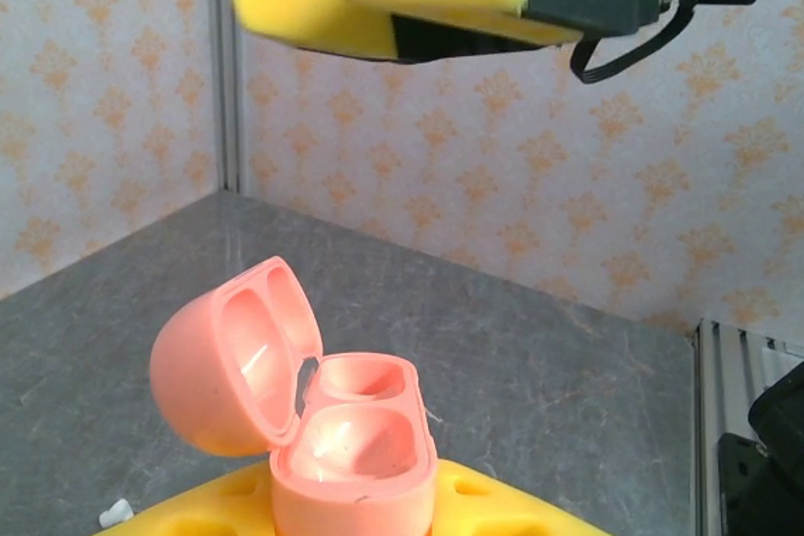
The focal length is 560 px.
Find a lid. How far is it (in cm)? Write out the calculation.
Position in the image: (230, 353)
Edge pixels: (201, 295), (284, 444)
Apparent span = sqrt((284 - 201)^2 + (444 - 295)^2) = 171 px
Real span ≈ 2.0 cm
Depth = focal length * real span / apparent span = 560 * 2.0 / 171 = 6.5 cm
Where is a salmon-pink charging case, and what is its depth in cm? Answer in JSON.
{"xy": [355, 462], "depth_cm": 7.5}
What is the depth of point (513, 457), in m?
0.48
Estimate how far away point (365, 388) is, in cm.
10.6
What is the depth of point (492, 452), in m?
0.49
